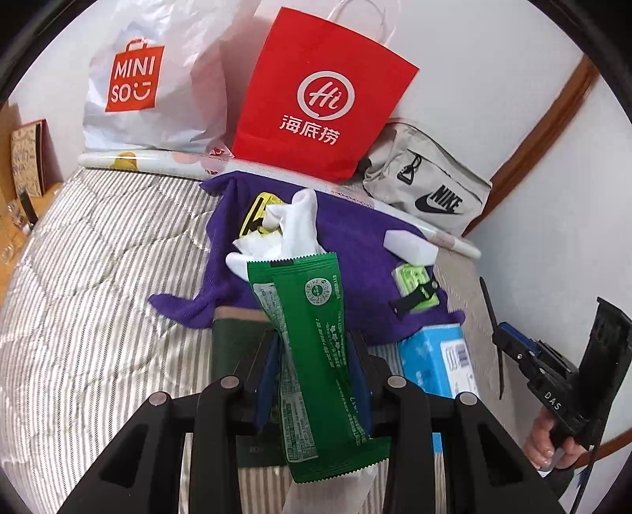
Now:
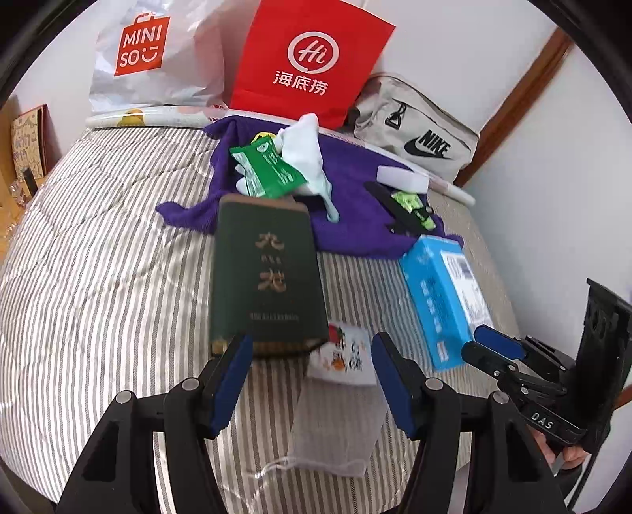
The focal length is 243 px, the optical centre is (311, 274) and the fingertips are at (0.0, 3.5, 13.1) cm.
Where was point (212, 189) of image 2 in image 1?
[208, 274]
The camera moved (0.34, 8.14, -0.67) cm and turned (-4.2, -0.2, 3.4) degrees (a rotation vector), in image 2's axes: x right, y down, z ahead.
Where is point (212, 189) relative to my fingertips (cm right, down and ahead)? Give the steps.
Same point in image 1: (208, 274)
Lens distortion: too large to triangulate
Estimated depth ~ 21.0 cm
Right of the camera ~ -9.6 cm
Down from the camera ~ -8.2 cm
From the fingertips = (right, down, depth) - fingertips = (-9.6, -8.2, 21.0) - (0.0, 3.5, 13.1) = (-9.6, -11.7, 7.9) cm
Between the fingers? no
